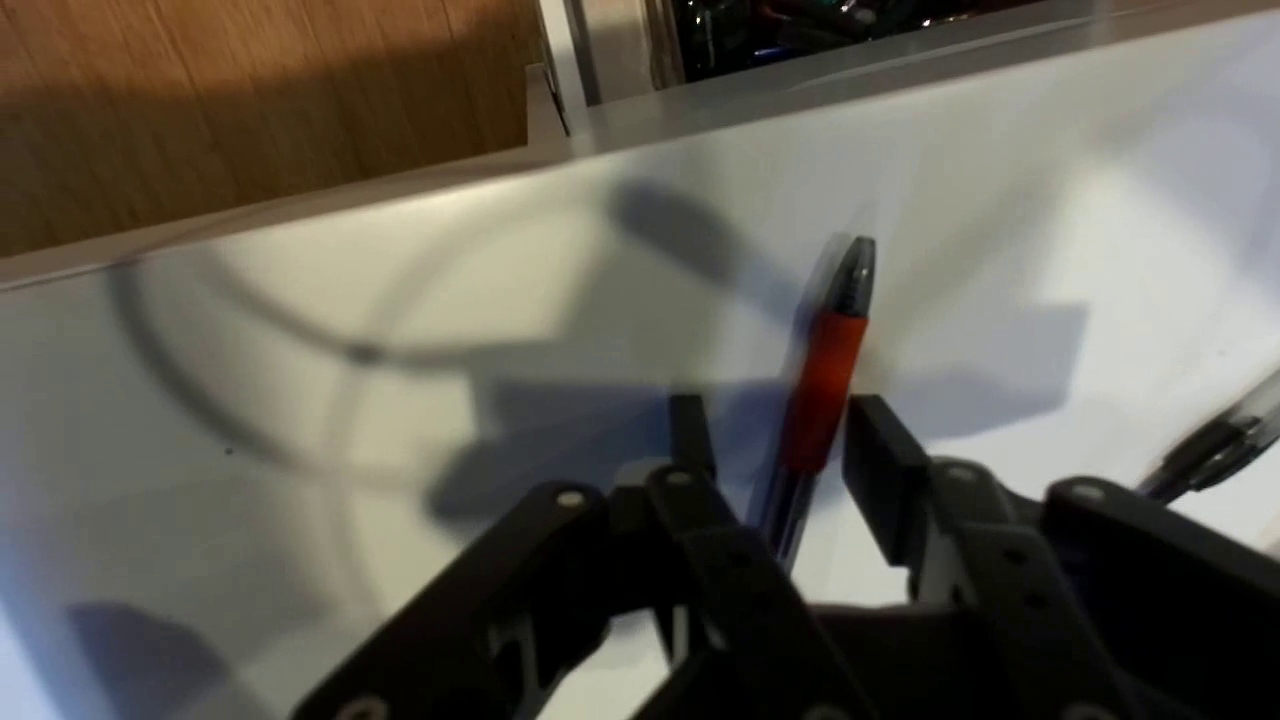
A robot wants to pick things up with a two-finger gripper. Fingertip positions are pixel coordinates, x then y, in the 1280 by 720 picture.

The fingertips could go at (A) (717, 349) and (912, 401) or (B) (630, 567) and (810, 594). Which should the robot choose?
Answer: A

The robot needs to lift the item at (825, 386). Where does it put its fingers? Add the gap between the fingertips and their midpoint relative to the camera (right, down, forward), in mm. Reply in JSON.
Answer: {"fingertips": [[744, 381], [880, 411]], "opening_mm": 35, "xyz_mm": [39, 7, 170]}

